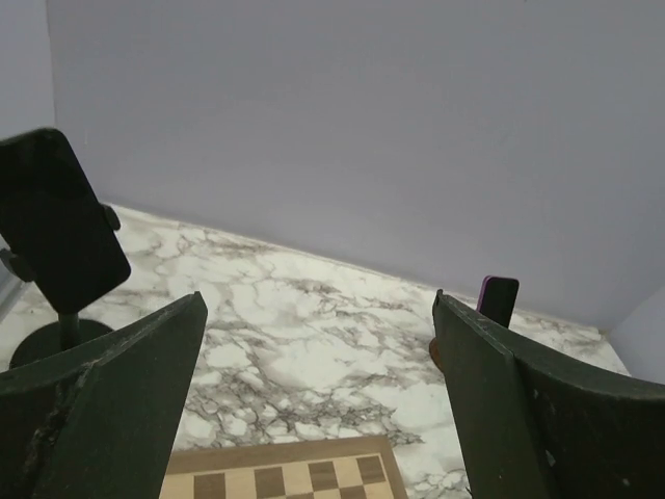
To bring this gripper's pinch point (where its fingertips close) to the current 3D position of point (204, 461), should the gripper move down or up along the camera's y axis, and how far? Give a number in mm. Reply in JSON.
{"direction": "down", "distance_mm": 195}

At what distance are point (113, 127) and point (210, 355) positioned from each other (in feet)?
1.222

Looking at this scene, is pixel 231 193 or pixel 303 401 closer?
pixel 303 401

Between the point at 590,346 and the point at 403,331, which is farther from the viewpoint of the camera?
the point at 590,346

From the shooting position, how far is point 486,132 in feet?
2.100

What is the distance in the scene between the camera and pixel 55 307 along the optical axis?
336 millimetres

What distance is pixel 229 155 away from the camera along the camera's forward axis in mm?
647

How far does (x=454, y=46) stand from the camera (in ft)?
1.828

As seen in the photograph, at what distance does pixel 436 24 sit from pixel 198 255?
19.33 inches

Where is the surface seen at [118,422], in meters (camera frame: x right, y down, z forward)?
(-0.049, 0.038, 0.092)

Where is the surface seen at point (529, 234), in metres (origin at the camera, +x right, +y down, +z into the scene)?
(0.372, -0.038, 0.777)

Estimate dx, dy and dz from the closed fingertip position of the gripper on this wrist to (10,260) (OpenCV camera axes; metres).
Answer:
(-0.238, -0.014, 0.153)

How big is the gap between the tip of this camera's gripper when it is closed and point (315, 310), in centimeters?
52.6

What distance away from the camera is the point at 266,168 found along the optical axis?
0.665 m

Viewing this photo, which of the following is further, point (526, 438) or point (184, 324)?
point (184, 324)

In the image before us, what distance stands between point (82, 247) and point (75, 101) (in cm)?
36.8

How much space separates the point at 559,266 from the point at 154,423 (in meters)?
0.888

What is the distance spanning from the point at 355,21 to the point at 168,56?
0.257m

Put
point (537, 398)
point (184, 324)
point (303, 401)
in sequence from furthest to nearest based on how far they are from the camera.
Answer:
point (303, 401) → point (184, 324) → point (537, 398)

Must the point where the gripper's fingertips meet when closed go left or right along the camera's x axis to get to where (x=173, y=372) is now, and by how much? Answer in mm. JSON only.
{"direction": "left", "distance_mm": 42}

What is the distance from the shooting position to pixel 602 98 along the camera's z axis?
0.612 m

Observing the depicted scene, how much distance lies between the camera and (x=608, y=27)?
0.550 meters

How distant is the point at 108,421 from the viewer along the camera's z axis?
8.7cm

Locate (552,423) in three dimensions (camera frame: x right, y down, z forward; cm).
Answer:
(3.8, 2.9, 7.0)

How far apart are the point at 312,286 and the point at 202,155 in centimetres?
28.1

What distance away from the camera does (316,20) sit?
530 millimetres

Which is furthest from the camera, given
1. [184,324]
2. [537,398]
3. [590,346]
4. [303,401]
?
[590,346]
